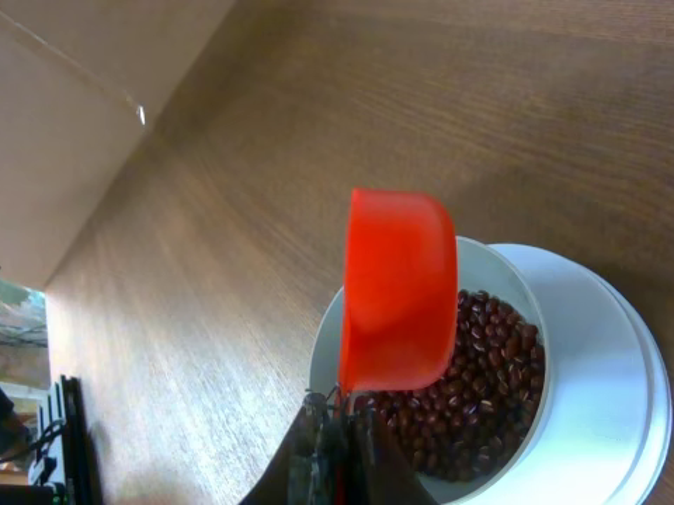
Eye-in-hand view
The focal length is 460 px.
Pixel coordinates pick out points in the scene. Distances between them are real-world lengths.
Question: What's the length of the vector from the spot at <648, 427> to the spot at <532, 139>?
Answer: 20 cm

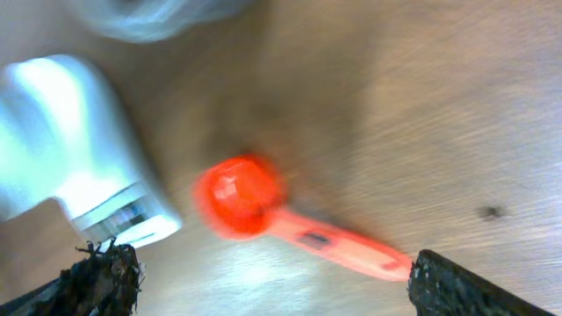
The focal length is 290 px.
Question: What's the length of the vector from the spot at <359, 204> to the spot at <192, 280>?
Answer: 22 cm

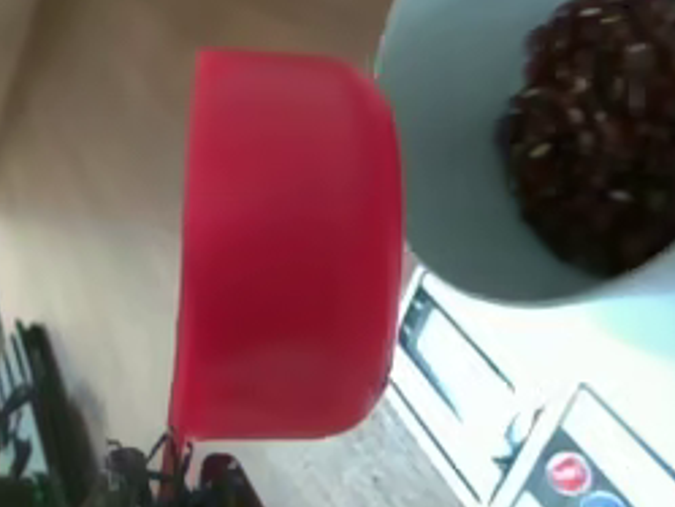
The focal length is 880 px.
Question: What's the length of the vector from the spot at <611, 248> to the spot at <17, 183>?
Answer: 73 cm

